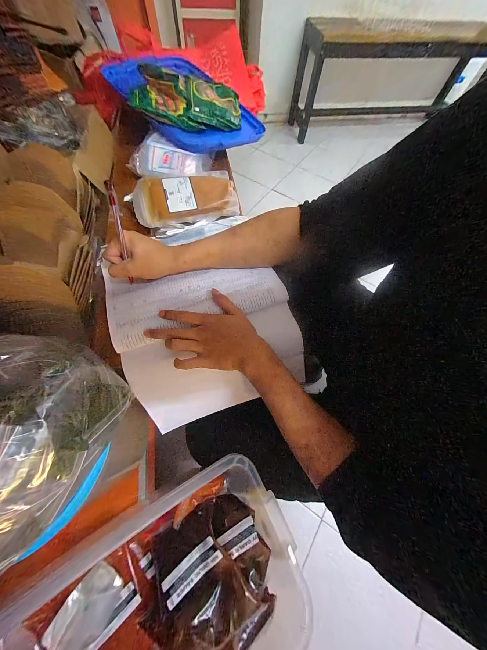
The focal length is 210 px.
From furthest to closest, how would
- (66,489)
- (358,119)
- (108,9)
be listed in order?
(358,119)
(108,9)
(66,489)

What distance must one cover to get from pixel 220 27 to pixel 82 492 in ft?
7.625

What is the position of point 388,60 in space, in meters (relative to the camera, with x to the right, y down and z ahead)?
(0.806, -1.470, 1.190)

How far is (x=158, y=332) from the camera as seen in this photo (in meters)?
0.334

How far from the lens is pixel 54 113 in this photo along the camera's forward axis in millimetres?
419

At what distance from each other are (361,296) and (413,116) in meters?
2.128

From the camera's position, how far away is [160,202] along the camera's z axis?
436 mm

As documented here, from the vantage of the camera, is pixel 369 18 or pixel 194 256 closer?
pixel 194 256

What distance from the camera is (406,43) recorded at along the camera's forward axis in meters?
1.151

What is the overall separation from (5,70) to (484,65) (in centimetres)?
261.9

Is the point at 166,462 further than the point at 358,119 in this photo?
No

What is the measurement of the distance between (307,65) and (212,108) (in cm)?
127.7

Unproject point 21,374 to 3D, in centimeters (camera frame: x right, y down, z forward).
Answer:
(-23.4, 5.2, 22.6)

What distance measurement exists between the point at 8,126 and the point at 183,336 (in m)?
0.521

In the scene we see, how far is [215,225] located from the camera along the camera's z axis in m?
0.441

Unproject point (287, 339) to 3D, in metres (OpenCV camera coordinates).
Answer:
(0.076, 0.026, 0.375)

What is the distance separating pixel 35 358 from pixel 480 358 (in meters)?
0.564

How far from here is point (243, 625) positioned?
31.9 centimetres

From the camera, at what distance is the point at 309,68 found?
4.140 feet

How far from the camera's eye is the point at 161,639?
309 millimetres

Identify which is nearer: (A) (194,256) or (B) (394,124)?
(A) (194,256)

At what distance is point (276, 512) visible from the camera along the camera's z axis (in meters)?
0.387

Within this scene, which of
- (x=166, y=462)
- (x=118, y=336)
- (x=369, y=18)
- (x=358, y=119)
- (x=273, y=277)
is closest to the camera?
(x=118, y=336)
